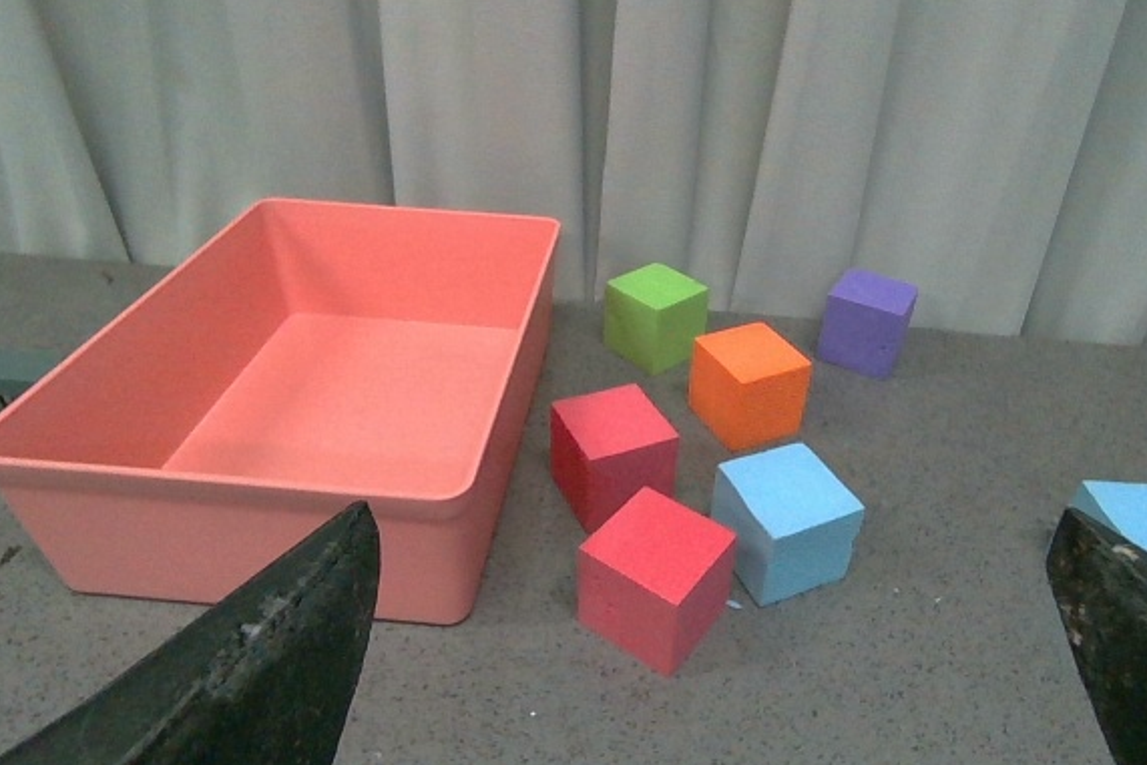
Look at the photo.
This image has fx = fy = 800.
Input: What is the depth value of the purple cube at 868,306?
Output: 63.3 cm
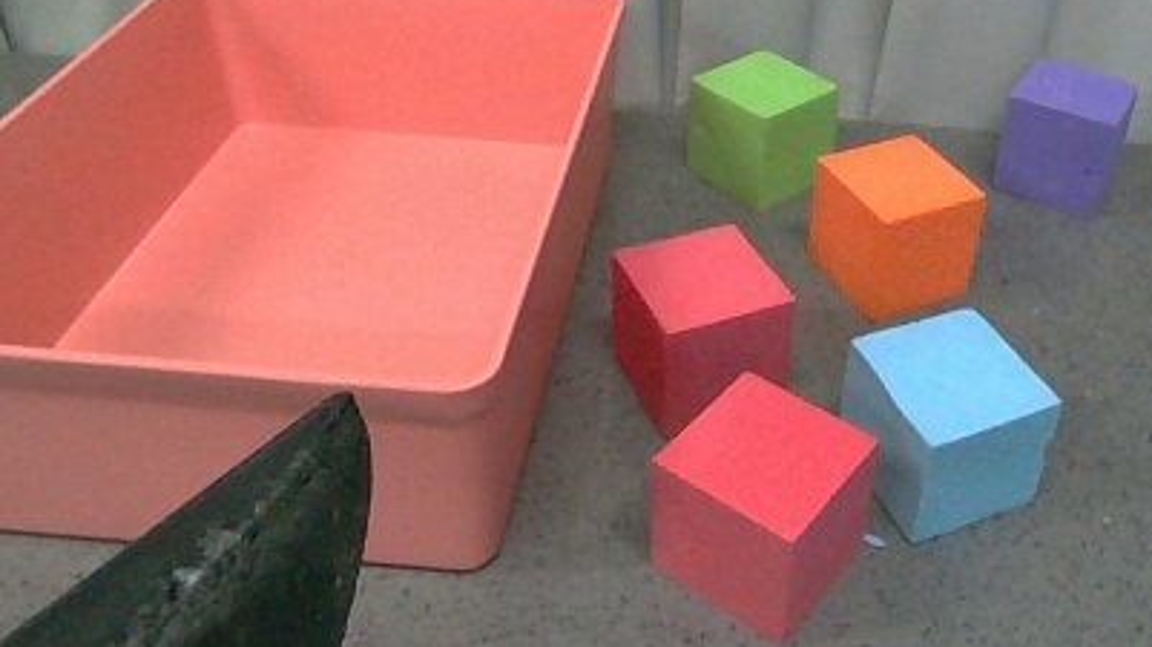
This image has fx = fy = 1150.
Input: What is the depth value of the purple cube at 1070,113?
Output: 63.2 cm
